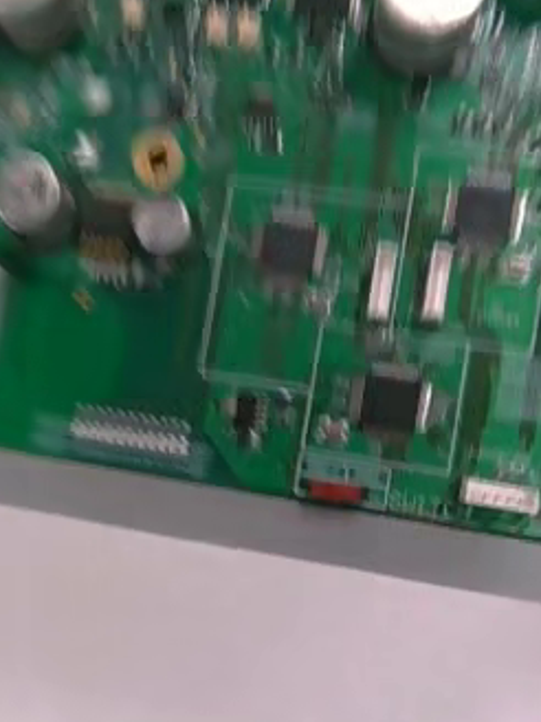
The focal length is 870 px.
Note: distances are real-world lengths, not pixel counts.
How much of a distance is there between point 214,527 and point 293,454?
20mm

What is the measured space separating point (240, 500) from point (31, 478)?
0.039 metres

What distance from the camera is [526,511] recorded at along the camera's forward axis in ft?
0.506

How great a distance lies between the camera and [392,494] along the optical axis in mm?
156

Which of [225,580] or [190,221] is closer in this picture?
[190,221]

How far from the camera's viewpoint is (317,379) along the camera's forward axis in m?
0.158

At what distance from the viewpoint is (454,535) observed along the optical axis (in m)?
0.155

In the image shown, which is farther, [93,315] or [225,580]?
[225,580]

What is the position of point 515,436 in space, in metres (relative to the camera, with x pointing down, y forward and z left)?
(0.013, 0.156, -0.043)

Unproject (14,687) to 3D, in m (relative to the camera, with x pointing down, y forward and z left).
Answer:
(0.115, 0.292, 0.090)

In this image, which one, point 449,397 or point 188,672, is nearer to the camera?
point 449,397

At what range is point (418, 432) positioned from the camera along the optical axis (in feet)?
0.515

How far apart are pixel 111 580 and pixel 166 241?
0.177 meters

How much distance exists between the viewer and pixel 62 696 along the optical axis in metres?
0.290

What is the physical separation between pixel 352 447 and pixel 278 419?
0.014m

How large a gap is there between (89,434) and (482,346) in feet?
0.239

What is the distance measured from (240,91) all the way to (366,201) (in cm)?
3.1

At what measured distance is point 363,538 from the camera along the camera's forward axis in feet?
0.510

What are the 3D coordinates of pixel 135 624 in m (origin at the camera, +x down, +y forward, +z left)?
(0.091, 0.293, 0.047)

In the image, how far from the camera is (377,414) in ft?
0.514

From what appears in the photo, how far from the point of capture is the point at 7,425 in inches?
6.15
